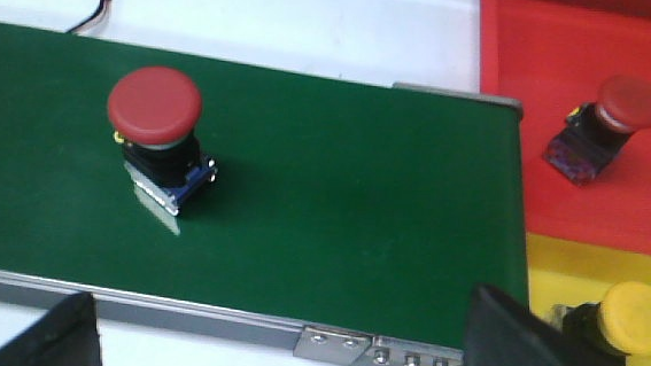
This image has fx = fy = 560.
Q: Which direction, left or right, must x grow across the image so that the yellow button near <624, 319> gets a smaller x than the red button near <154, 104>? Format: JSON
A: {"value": "left"}
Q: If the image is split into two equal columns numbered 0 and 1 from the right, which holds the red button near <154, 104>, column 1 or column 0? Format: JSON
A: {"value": "column 1"}
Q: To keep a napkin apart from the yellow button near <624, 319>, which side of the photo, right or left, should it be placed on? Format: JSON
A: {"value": "left"}
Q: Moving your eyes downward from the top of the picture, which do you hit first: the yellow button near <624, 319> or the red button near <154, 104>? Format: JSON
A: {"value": "the red button"}
